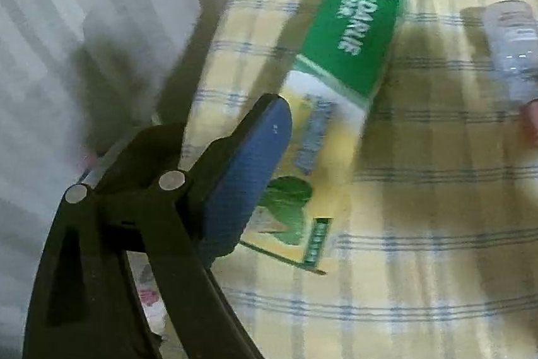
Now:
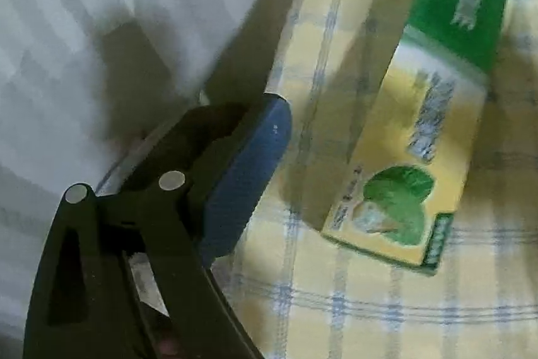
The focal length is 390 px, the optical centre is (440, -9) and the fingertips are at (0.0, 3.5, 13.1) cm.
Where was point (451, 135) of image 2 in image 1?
[330, 151]
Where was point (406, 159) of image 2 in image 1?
[290, 171]
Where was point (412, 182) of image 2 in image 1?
[294, 190]
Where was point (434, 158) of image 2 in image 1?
[313, 170]
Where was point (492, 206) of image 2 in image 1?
[382, 215]
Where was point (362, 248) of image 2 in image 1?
[258, 247]
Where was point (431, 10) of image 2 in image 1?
[321, 38]
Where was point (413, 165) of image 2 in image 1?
[295, 176]
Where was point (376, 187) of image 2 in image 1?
[266, 194]
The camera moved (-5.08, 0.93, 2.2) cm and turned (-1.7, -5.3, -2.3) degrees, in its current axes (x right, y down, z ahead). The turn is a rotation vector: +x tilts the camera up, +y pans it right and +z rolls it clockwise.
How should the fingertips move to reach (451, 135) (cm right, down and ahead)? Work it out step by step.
Same point in image 1: (330, 151)
Lens distortion: too large to triangulate
Depth ~ 18.2 cm
Right of the camera ~ 0.5 cm
Down from the camera ~ 7.1 cm
From the fingertips = (right, down, depth) - fingertips = (0.5, 7.1, 18.2) - (0.0, 3.5, 13.1) = (0.5, 3.6, 5.1) cm
If I closed now, would that point be between the fingertips? no
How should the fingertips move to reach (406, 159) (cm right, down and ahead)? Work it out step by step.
Same point in image 1: (290, 171)
Lens distortion: too large to triangulate
Depth ~ 17.1 cm
Right of the camera ~ -1.6 cm
Down from the camera ~ 7.9 cm
From the fingertips = (right, down, depth) - fingertips = (-1.6, 7.9, 17.1) - (0.0, 3.5, 13.1) = (-1.6, 4.4, 4.0) cm
If I closed now, would that point be between the fingertips? no
